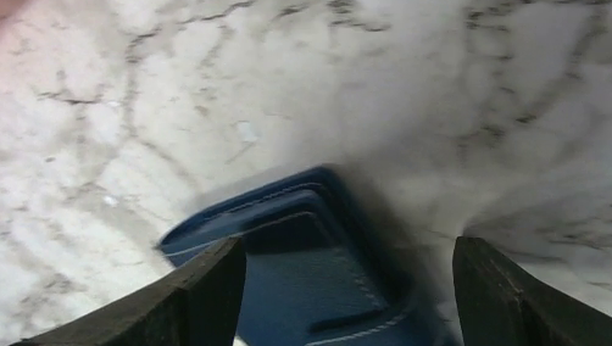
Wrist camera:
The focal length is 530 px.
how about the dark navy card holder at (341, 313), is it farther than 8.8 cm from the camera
Yes
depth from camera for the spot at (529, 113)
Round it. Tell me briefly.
Roughly 11 cm.
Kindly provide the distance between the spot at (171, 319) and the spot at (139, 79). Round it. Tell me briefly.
It comes to 9 cm.
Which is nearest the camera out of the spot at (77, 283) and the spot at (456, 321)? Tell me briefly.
It's the spot at (456, 321).
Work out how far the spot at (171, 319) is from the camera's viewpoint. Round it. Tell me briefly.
Roughly 10 cm.
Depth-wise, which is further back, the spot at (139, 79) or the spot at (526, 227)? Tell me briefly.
The spot at (139, 79), by depth.
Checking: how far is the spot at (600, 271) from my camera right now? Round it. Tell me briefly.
Its depth is about 13 cm.
